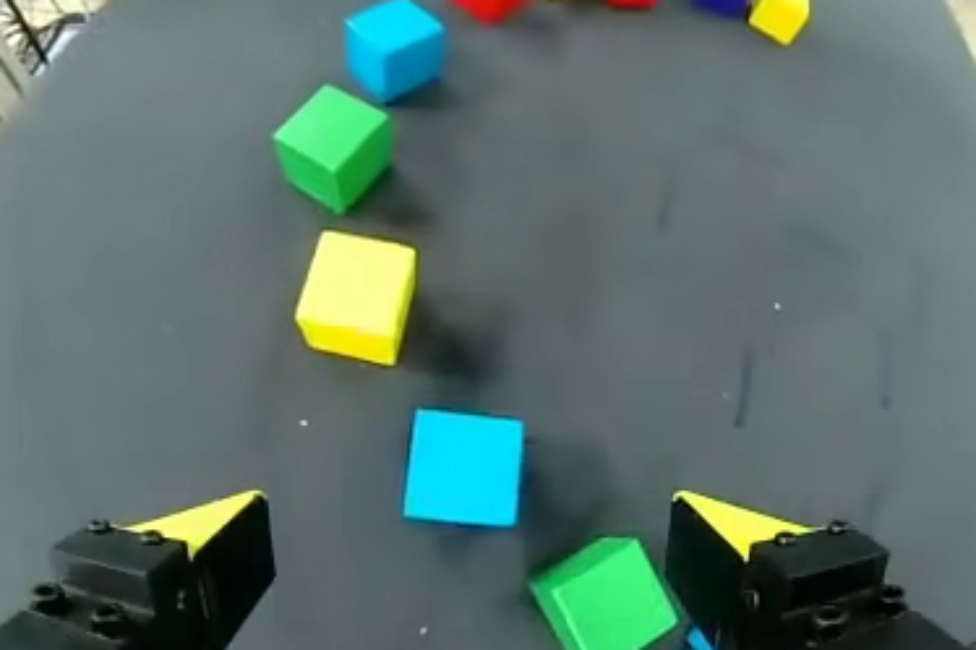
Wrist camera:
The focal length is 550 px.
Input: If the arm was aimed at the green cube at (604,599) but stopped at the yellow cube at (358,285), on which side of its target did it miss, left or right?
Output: left
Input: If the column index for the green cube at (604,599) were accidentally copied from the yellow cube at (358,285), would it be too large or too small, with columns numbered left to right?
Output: too small
